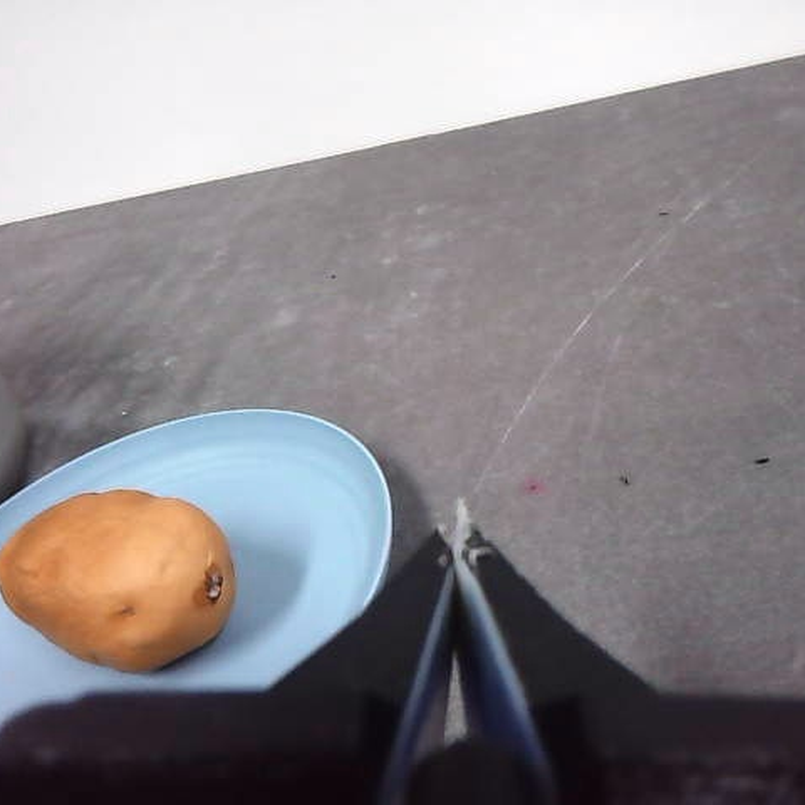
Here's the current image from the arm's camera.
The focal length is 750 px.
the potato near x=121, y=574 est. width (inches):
3
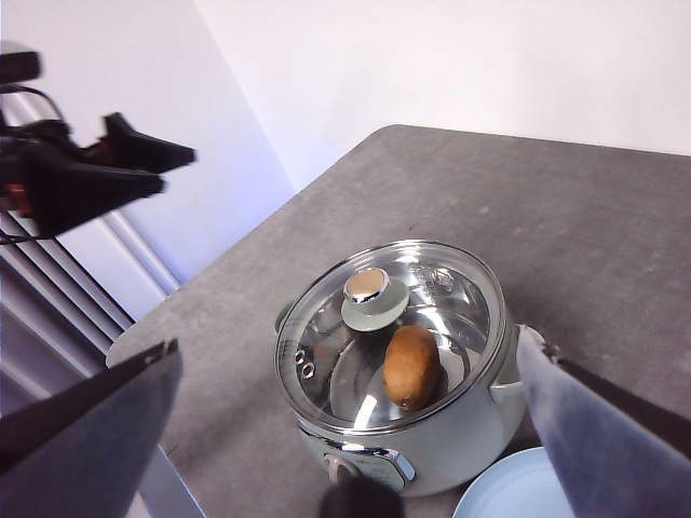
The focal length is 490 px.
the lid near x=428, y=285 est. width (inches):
9
